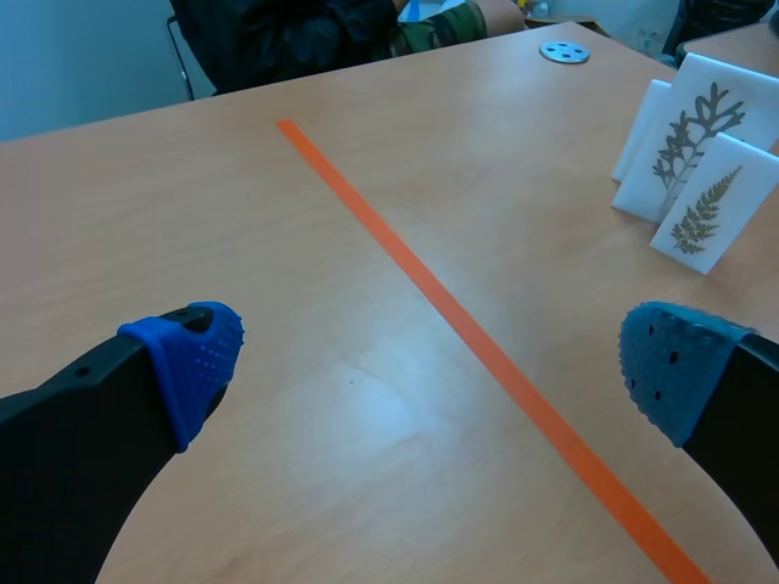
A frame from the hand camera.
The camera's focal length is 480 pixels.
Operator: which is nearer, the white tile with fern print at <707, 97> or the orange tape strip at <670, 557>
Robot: the orange tape strip
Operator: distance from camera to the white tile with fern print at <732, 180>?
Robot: 36.6 centimetres
